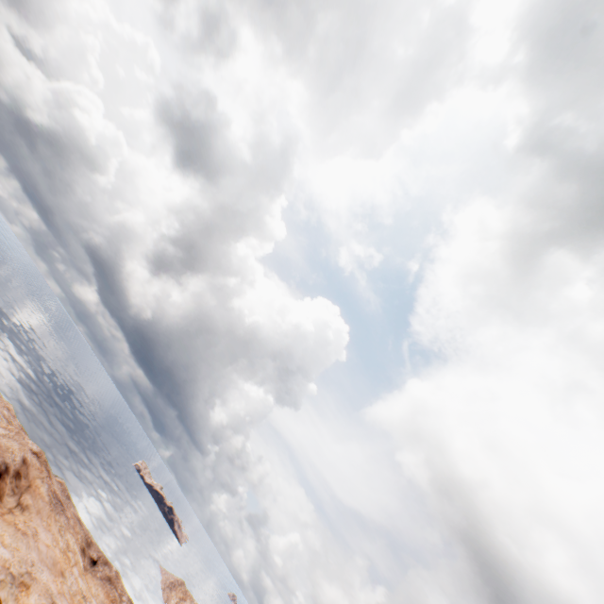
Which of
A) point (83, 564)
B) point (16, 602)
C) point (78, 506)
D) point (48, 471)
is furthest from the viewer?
point (78, 506)

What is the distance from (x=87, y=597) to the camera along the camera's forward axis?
27.3m

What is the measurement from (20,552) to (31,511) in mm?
4750

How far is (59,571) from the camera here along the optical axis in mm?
25188

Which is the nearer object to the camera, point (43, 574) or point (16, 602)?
point (16, 602)

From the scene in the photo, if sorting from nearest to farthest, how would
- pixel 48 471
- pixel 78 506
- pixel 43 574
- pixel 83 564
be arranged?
1. pixel 43 574
2. pixel 48 471
3. pixel 83 564
4. pixel 78 506

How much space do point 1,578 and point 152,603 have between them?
79090 mm

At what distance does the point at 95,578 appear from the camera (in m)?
35.6

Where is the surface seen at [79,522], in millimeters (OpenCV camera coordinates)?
(-26793, 26565, 36406)

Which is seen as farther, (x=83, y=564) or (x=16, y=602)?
(x=83, y=564)

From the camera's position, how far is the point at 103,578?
3672cm

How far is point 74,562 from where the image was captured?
28.5 meters

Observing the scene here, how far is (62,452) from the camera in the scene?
74.4 metres

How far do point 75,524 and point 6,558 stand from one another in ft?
57.7

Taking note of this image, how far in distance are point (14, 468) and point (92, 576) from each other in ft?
69.8

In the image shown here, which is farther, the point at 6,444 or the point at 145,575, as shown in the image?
the point at 145,575

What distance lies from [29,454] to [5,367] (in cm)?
6362

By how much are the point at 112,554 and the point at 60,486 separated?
165 feet

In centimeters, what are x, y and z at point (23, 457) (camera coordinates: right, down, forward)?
(-2363, 1316, 2559)

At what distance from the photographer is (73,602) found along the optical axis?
24.9 m

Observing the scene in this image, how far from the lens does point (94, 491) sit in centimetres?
7969

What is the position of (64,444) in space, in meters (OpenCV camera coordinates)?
(-62.04, 37.13, 78.94)

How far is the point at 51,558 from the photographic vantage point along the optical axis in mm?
24781
